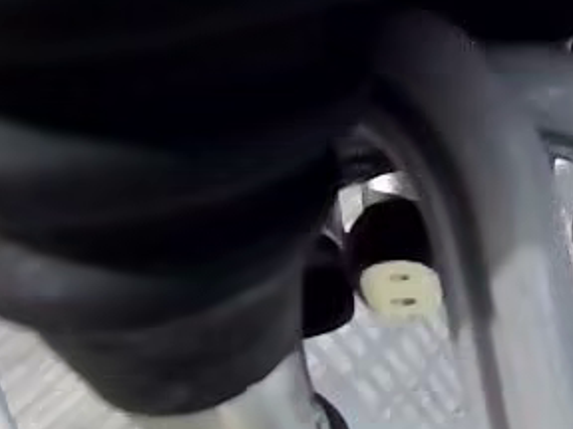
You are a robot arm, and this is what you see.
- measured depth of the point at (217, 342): 6.7 cm
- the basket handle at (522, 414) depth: 5.5 cm
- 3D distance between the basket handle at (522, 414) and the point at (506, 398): 0.2 cm
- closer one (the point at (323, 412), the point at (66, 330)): the point at (66, 330)
